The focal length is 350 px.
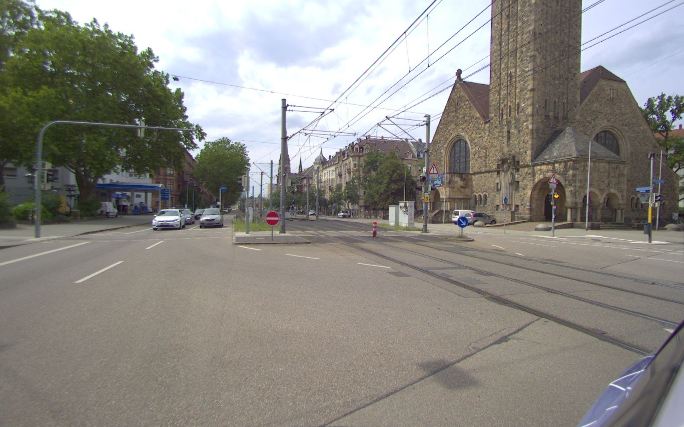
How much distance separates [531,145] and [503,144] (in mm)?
4274

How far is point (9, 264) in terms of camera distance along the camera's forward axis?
32.1 ft

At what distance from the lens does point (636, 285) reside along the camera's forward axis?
280 inches

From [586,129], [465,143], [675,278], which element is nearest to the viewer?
[675,278]

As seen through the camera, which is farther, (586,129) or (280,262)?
(586,129)

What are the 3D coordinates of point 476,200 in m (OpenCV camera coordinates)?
(19.37, -1.16, 49.08)

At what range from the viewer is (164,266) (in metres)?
9.22

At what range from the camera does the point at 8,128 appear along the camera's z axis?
30.2m

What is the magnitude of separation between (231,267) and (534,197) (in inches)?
1547

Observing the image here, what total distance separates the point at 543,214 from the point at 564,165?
6.33 metres

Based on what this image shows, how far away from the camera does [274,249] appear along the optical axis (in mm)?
12713

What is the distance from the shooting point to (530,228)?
3306 centimetres

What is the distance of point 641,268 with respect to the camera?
941cm

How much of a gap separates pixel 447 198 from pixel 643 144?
26114 mm

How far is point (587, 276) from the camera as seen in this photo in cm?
814

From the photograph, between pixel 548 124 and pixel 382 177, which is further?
pixel 382 177

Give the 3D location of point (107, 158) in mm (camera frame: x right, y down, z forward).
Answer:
(-21304, -4520, 32701)

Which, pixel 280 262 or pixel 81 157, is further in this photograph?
pixel 81 157

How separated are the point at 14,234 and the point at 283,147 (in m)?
14.3

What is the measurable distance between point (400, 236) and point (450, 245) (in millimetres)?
4356

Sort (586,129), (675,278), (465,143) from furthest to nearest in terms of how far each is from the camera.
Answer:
1. (465,143)
2. (586,129)
3. (675,278)

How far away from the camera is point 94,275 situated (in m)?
8.07

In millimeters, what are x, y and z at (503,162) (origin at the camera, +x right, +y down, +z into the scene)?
(20471, -5556, 43539)
